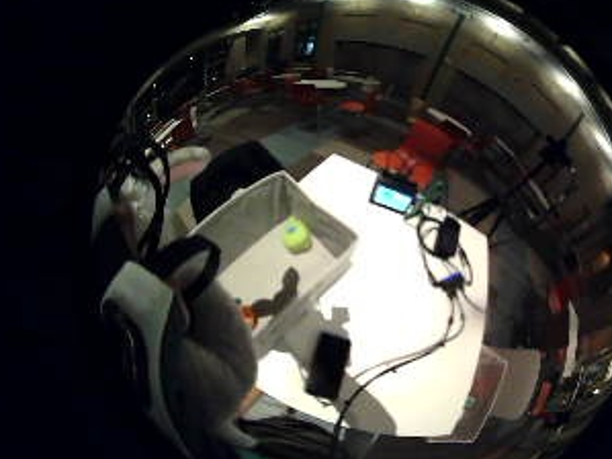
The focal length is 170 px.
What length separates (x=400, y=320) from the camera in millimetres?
312

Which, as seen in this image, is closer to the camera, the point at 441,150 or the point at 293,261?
the point at 293,261

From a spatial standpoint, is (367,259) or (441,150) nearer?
(367,259)

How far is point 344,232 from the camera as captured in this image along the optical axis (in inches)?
10.82

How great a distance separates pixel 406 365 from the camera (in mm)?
251

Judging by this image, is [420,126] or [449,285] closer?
[449,285]

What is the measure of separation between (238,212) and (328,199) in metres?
0.283

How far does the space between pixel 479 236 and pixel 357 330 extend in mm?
595

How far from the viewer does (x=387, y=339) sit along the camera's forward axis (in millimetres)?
294

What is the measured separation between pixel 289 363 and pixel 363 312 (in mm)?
207

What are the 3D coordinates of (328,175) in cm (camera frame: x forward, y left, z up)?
(58.0, -7.4, 19.4)

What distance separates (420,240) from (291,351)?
1.486ft

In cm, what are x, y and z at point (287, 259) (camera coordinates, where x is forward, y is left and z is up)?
(40.5, 4.6, -7.0)

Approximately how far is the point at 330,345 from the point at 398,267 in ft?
0.855

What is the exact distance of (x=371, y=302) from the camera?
0.346 meters

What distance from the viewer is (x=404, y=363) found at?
0.823 ft

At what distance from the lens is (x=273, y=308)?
34.5cm

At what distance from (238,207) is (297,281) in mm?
203

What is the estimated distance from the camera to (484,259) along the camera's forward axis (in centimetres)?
34.5

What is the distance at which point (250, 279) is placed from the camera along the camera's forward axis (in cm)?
38.8

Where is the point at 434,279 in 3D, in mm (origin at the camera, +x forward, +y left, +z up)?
(335, -331, -137)

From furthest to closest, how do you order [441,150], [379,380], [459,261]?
[441,150] → [459,261] → [379,380]

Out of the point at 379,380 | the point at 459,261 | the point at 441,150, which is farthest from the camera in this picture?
the point at 441,150
